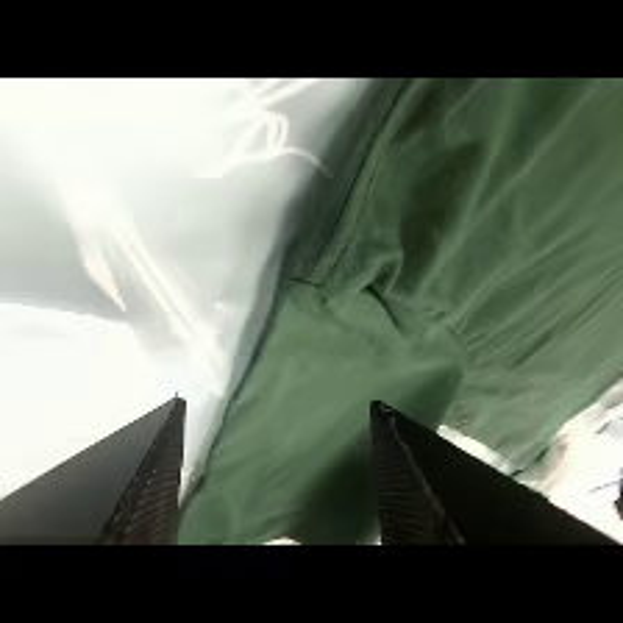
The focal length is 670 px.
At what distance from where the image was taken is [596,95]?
237mm

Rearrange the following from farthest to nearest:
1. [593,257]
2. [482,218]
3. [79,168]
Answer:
[593,257], [482,218], [79,168]

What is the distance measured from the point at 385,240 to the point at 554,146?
8.0cm

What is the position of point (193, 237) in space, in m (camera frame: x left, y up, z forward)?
(0.024, 0.021, 0.166)

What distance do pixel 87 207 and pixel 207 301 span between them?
2.16 inches

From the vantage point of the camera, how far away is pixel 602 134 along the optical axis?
0.261 meters

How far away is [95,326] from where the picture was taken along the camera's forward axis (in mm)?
169

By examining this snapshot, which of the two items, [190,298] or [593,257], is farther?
[593,257]

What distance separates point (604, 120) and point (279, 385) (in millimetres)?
159

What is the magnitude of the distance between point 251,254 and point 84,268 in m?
0.049

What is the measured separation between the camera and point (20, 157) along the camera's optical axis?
12.4 centimetres

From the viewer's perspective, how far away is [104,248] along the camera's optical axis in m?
0.151

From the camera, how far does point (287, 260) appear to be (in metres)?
0.197

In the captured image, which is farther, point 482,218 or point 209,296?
point 482,218

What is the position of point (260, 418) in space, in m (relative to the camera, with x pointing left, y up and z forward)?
(0.012, -0.038, 0.264)

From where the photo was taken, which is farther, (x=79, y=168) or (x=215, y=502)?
(x=215, y=502)

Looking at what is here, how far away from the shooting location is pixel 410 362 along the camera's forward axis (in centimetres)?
31.0

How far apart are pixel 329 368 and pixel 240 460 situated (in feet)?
0.184

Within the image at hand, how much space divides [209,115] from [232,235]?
0.039 metres

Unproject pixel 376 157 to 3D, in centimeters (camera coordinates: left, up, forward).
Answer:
(-2.4, 4.6, 18.4)

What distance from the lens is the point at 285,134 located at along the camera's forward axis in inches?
6.24

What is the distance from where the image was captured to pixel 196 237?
167mm

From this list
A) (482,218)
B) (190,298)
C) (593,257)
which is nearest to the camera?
(190,298)
